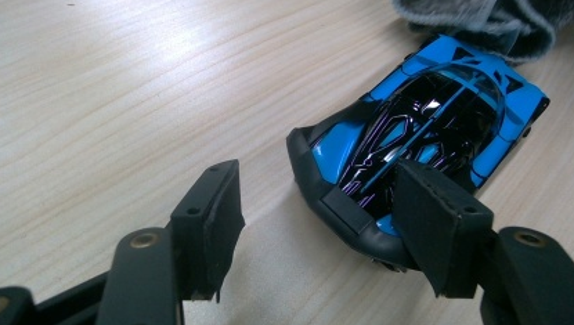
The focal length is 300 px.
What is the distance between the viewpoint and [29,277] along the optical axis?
0.115 metres

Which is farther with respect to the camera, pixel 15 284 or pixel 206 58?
pixel 206 58

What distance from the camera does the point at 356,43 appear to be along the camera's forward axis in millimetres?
197

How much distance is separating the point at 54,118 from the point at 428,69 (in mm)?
190

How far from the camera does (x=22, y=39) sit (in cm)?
18.3

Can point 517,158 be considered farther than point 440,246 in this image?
Yes

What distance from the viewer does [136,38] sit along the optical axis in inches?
7.45

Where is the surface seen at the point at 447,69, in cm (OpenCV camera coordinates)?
(7.9, -4.6, 14.7)

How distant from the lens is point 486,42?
167 millimetres

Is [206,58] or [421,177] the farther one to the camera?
[206,58]

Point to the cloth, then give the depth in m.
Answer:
(480, 18), 0.159 m

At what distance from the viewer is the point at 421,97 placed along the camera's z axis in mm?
135

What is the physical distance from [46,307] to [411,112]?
134 mm

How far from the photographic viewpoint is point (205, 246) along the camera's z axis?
7.1 cm

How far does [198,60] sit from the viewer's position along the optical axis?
0.181 metres

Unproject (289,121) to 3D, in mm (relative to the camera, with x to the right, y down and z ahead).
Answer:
(1, -22, 160)

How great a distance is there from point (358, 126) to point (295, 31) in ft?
0.350

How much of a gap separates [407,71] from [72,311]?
0.505ft
